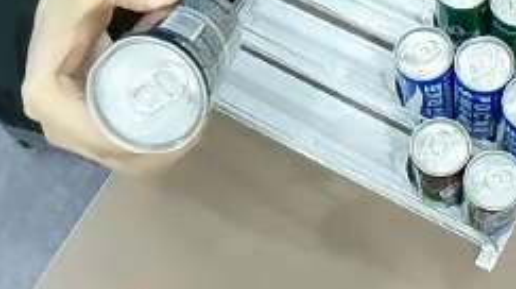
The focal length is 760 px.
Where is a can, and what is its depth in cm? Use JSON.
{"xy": [423, 56], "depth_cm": 65.0}
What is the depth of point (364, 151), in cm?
76.4
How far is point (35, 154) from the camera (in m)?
1.796
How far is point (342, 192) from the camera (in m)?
0.757
